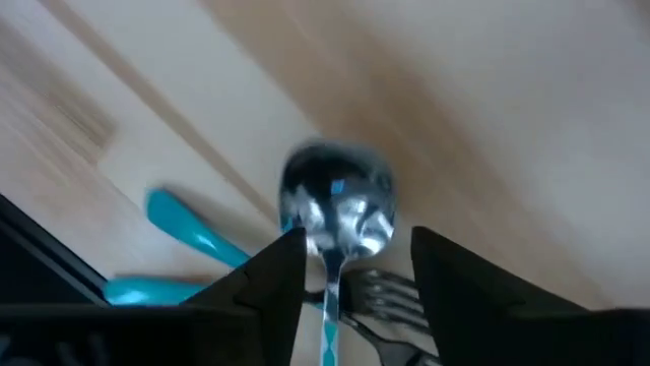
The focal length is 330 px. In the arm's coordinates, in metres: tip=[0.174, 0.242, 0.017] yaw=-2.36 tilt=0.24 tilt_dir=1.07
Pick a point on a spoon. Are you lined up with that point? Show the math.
Spoon: at (338, 207)
Going straight down, the gripper lands at: (364, 232)
Error right in the picture ≈ -0.009 m
Error up in the picture ≈ 0.008 m
Picture right, in the arm's axes = (cos(yaw), sin(yaw)) = (cos(-2.36), sin(-2.36)) = (-0.710, -0.704)
Picture up, in the arm's axes = (-sin(yaw), cos(yaw)) = (0.704, -0.710)
Move = error right × picture right + error up × picture up = -0.009 × (-0.710, -0.704) + 0.008 × (0.704, -0.710) = (0.012, 0.001) m
Goal = tip + move = (0.174, 0.242) + (0.012, 0.001) = (0.186, 0.243) m
Length of the move = √(0.012² + 0.001²) = 0.012 m
Lined up (within 0.02 m)? 0.012 < 0.02, so yes
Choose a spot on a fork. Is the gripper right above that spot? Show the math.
Fork: at (378, 295)
Going straight down, the gripper lands at: (364, 232)
Error right in the picture ≈ 0.006 m
Error up in the picture ≈ -0.040 m
Picture right, in the arm's axes = (cos(yaw), sin(yaw)) = (cos(-2.36), sin(-2.36)) = (-0.710, -0.704)
Picture up, in the arm's axes = (-sin(yaw), cos(yaw)) = (0.704, -0.710)
Move = error right × picture right + error up × picture up = 0.006 × (-0.710, -0.704) + (-0.040) × (0.704, -0.710) = (-0.032, 0.024) m
Goal = tip + move = (0.174, 0.242) + (-0.032, 0.024) = (0.142, 0.266) m
Length of the move = √((-0.032)² + 0.024²) = 0.040 m
Lined up (within 0.02 m)? 0.040 ≥ 0.02, so no
